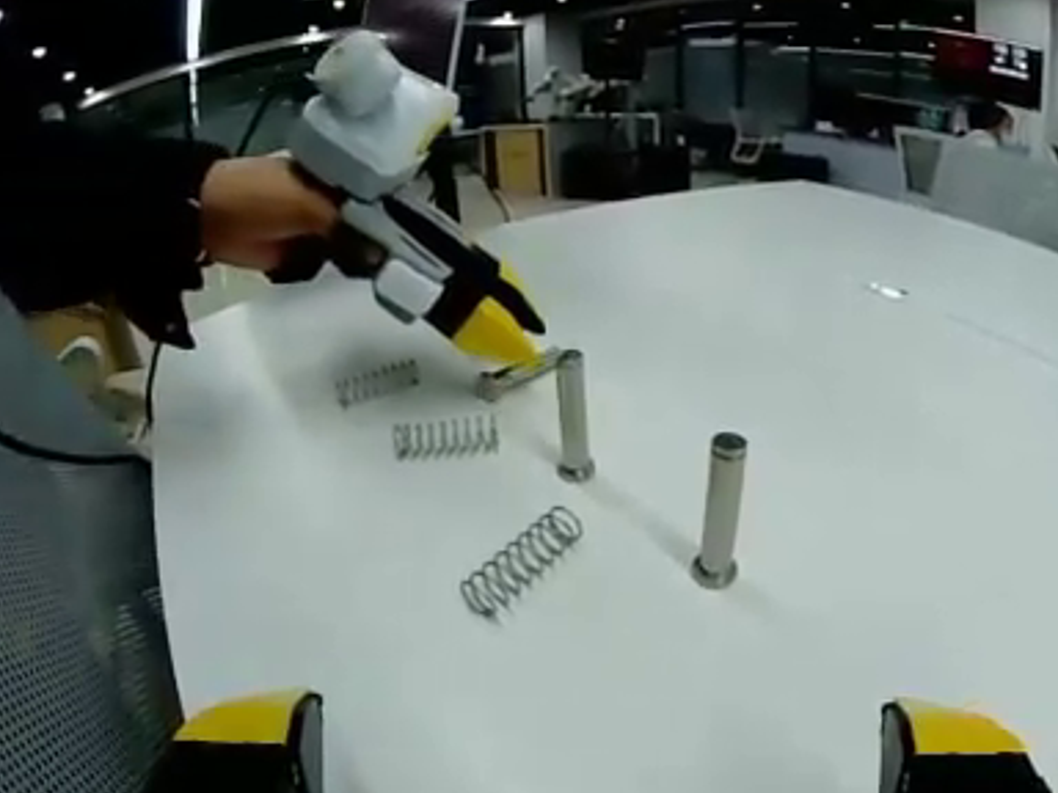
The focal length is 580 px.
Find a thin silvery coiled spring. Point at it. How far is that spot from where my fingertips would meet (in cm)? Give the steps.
Where the fingertips would meet: at (606, 720), depth: about 12.5 cm
Thin silvery coiled spring: at (422, 441), depth: about 29.6 cm
Forward = object depth - fingertip depth = 29.6 - 12.5 = 17.1 cm
Right of the fingertips: about -9.1 cm
Down from the fingertips: about -6.8 cm
Straight-line distance = sqrt(forward^2 + right^2 + down^2) = sqrt(17.1^2 + (-9.1)^2 + (-6.8)^2) = 20.5 cm
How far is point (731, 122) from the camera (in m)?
4.547
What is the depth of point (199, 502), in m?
0.259
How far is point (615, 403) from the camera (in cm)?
32.1
